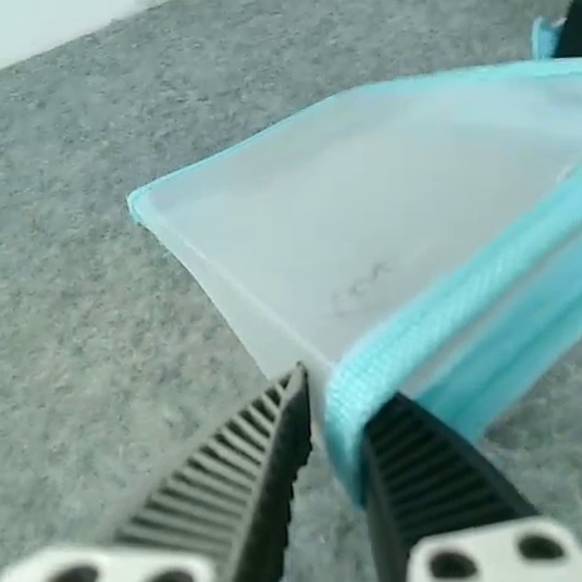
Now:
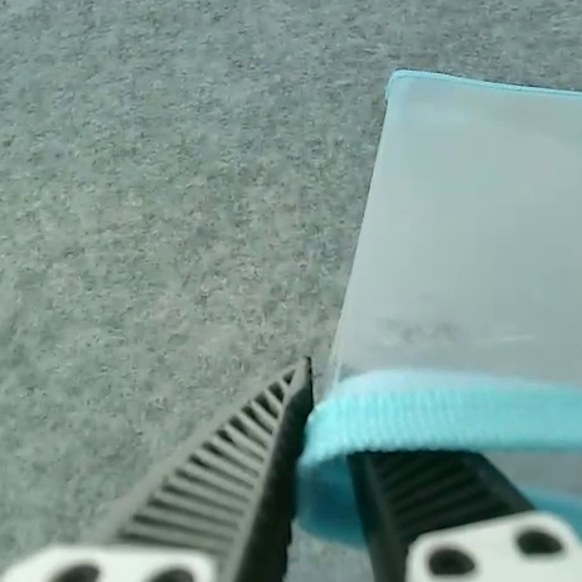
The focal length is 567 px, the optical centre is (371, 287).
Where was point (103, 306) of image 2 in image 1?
out of view
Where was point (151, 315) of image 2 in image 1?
[35, 376]
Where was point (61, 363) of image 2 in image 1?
out of view
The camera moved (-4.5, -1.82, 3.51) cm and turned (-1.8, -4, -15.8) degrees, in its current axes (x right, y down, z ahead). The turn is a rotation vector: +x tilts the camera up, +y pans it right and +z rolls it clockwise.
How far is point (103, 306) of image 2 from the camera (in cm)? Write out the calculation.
In image 1: out of view, so can't triangulate
Estimated depth ≈ 21.7 cm
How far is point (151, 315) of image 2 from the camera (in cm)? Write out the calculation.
In image 1: (35, 376)
Lens distortion: small
Without the rotation = (35, 376) rotated by (1.8, 4, 15.8) degrees = (78, 269)
Shift in x = 78 − 151 = -73 px
Pixels from centre = 78 − 371 = -293 px
Depth = (focal length × move right − pixels from centre × move ahead) ÷ shift = (567 × (-4.5) − (-293) × 3.51) ÷ (-73) = (-2551.5 − (-1028.43)) ÷ (-73) = -1523.07 ÷ (-73) = 20.9 cm
